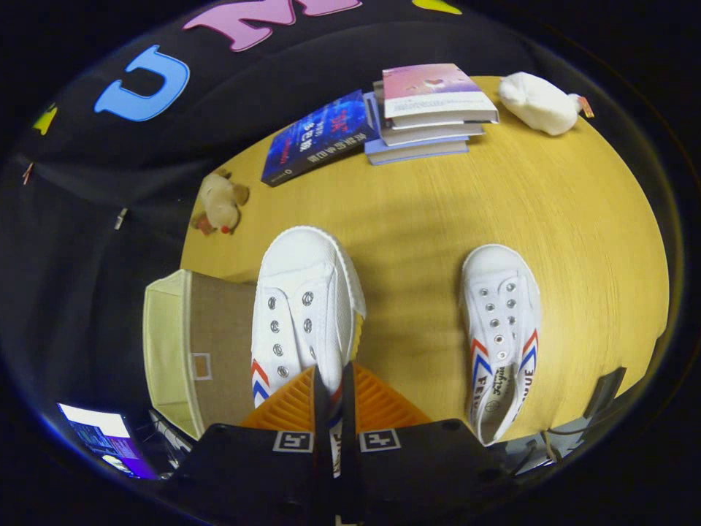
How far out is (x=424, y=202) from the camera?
0.320 metres

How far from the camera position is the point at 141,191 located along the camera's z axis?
741 millimetres

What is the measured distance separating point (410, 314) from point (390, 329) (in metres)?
0.034

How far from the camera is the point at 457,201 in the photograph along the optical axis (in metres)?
0.297

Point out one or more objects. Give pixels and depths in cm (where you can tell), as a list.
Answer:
- small tan plush toy [219,203]: 50.3 cm
- brown fabric storage box [206,351]: 23.8 cm
- blue book [320,139]: 37.8 cm
- yellow table [431,219]: 30.9 cm
- white plush [538,102]
- white canvas shoe [307,306]

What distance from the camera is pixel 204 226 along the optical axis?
0.514 metres

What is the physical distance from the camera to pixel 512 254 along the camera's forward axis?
0.708ft

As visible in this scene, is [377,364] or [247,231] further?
[247,231]

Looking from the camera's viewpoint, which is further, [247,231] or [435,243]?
[247,231]

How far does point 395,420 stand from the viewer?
7.8 cm

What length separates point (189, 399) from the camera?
0.189 meters

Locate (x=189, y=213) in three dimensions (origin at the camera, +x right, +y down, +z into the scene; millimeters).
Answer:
(-810, -299, 996)

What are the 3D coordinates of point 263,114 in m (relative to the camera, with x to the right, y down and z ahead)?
(-0.261, -0.543, 0.579)

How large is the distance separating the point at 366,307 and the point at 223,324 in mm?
196

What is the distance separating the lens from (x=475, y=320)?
0.215 m

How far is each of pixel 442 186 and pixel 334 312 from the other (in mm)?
277

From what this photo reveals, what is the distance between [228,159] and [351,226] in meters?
0.763

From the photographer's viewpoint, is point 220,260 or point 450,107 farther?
point 220,260
